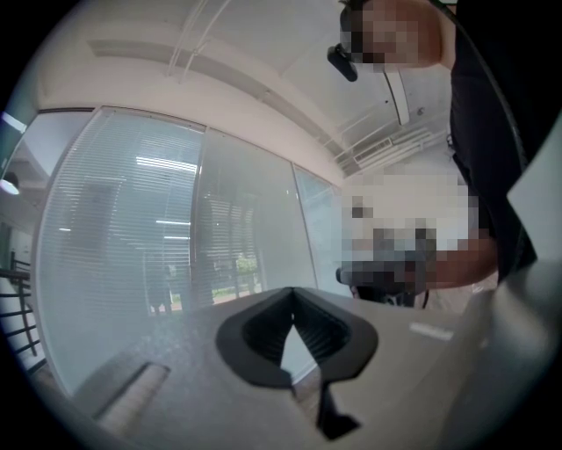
[request] Is the surface at (x=244, y=157) farther from the camera than the surface at (x=341, y=226), or is it the other way around?
[reply] the surface at (x=341, y=226)
[request] For this image, determine the depth of the surface at (x=343, y=141). Answer in centimeters.
[reply] 236.4 centimetres
[request] Do you think the surface at (x=207, y=127) or the surface at (x=288, y=102) is closer to the camera?
[reply] the surface at (x=207, y=127)
[request] How far is the surface at (x=244, y=157) away from the surface at (x=341, y=226) (centimeters)?
[reply] 149.4 centimetres
[request] Please tell me the depth of the surface at (x=175, y=174) as seen from the camera. Answer in centimeters.
[reply] 66.3 centimetres
[request] Quick check: how far is the surface at (x=343, y=141) from the surface at (x=207, y=127) (centimeters)?
[reply] 253.4 centimetres
